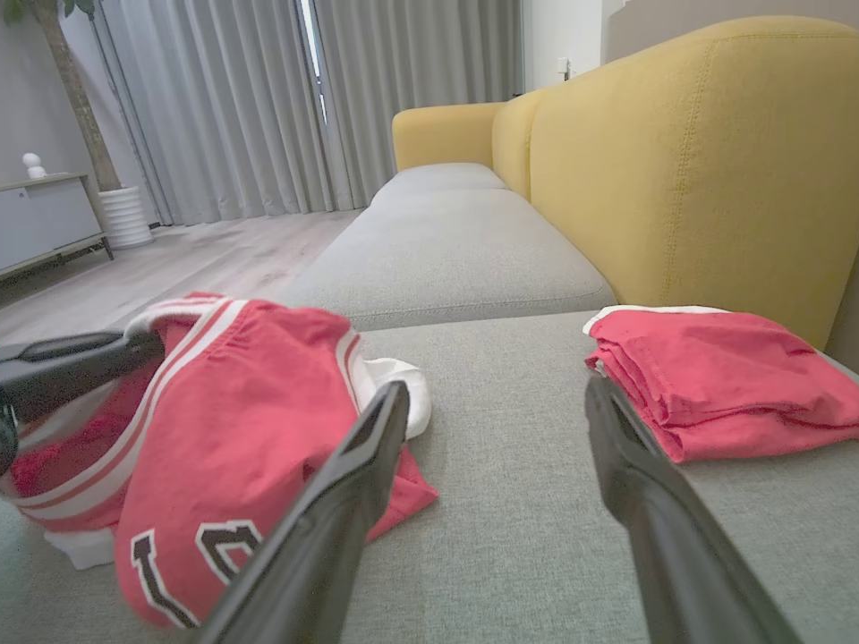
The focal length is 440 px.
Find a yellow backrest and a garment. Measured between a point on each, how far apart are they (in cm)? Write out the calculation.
Yellow backrest: pixel (707, 144), depth ~ 54.1 cm
Garment: pixel (198, 448), depth ~ 18.7 cm
Difference across the image ~ 49.7 cm
Depth difference = 54.1 - 18.7 = 35.4 cm
Straight-line distance = sqrt(difference across the image**2 + depth difference**2) = sqrt(49.7**2 + 35.4**2) = 61.0 cm
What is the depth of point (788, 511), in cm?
23.5
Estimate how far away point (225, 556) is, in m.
0.167
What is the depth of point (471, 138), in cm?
262.1
